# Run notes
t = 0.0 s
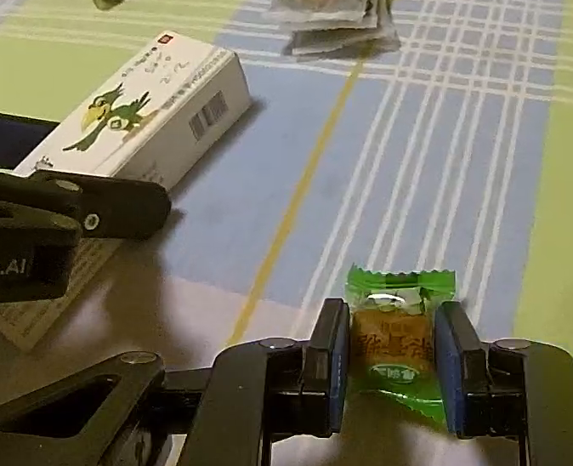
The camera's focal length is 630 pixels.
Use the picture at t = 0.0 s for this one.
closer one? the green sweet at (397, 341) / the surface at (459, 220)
The green sweet at (397, 341)
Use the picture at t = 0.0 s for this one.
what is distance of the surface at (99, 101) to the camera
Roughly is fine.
22 centimetres
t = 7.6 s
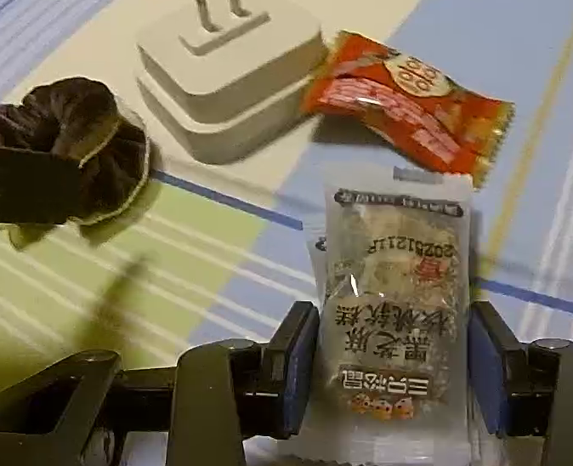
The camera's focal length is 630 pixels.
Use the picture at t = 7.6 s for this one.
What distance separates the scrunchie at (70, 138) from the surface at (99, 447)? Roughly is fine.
14 centimetres
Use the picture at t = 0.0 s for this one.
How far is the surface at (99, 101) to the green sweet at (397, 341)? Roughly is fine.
14 centimetres
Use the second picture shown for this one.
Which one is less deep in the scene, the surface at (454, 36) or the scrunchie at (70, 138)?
The scrunchie at (70, 138)
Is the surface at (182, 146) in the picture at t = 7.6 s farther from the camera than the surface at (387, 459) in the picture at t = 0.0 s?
Yes
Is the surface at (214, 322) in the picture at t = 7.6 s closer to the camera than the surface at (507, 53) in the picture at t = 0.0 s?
Yes
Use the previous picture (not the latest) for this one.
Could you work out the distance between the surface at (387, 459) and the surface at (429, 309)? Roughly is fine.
4 centimetres
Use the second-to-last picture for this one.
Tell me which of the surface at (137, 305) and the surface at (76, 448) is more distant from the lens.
The surface at (137, 305)
